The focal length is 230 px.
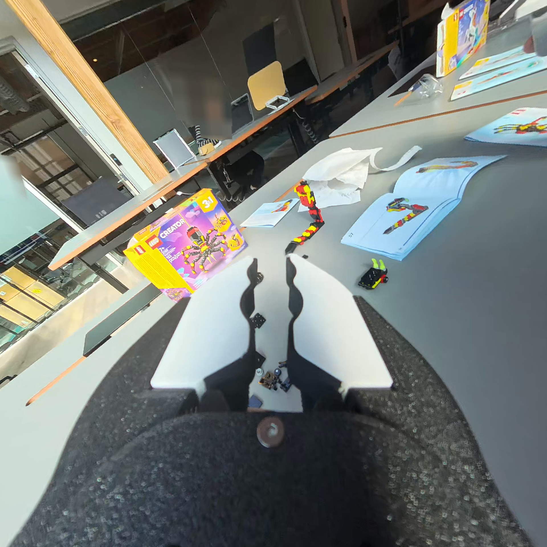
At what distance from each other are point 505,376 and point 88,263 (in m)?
1.97

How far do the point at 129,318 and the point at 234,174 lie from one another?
90.53 inches

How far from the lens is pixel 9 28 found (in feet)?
7.59

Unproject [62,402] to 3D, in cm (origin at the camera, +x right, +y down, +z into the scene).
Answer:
(-36.7, 22.3, 39.8)

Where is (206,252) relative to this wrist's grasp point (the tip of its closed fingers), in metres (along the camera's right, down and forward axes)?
(-0.130, -0.031, 0.308)

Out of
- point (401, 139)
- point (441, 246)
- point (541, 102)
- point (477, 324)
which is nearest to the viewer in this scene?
point (477, 324)

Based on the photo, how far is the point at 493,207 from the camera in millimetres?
287

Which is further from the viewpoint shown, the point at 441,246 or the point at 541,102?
the point at 541,102

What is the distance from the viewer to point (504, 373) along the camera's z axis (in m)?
0.17

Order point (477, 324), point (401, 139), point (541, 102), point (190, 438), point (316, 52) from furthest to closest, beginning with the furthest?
point (316, 52)
point (401, 139)
point (541, 102)
point (477, 324)
point (190, 438)

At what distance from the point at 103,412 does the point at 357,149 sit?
29.19 inches

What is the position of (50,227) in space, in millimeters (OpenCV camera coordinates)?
(-2922, -607, 3008)

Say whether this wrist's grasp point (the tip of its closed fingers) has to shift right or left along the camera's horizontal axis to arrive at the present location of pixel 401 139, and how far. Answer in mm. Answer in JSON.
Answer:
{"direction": "right", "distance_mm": 308}

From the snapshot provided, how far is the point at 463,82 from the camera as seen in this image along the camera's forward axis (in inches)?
24.69

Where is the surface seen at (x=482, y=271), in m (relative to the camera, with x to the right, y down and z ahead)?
(0.215, -0.002, 0.235)

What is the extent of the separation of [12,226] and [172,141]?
92.42 inches

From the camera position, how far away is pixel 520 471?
13.8 cm

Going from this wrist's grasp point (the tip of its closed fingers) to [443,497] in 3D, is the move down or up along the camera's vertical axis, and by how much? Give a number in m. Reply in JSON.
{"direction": "down", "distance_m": 0.049}

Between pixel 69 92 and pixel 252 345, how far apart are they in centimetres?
410.3

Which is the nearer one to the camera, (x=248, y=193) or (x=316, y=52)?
(x=248, y=193)

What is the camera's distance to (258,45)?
1.70 metres

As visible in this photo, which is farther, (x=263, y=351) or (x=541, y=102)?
(x=541, y=102)

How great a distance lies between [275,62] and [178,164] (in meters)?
1.22

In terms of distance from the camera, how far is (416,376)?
2.54 inches

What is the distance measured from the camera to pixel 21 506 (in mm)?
280

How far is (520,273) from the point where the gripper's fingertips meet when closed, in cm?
24.7

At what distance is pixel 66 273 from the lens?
3.68 meters
